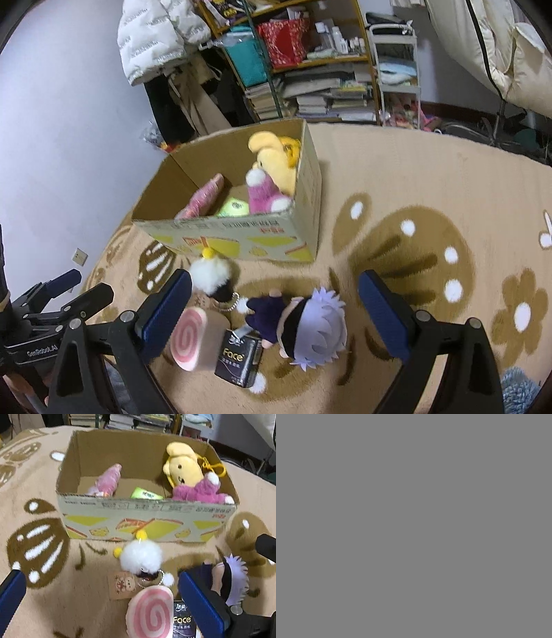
i need the depth for the pink swirl cushion at (149, 616)
Report lengths in cm.
Answer:
approximately 19.4 centimeters
i need the depth for the point at (184, 492)
Report lengths in cm.
Answer:
approximately 28.3 centimeters
i need the depth for the point at (174, 469)
Report lengths in cm.
Answer:
approximately 30.4 centimeters
i need the depth for the cardboard box at (146, 521)
Report lengths in cm.
Answer:
approximately 24.2 centimeters
i need the depth for the white pom-pom at (142, 556)
Report lengths in cm.
Answer:
approximately 23.6 centimeters
i need the depth for the point at (112, 467)
Report lengths in cm.
Answer:
approximately 31.5 centimeters
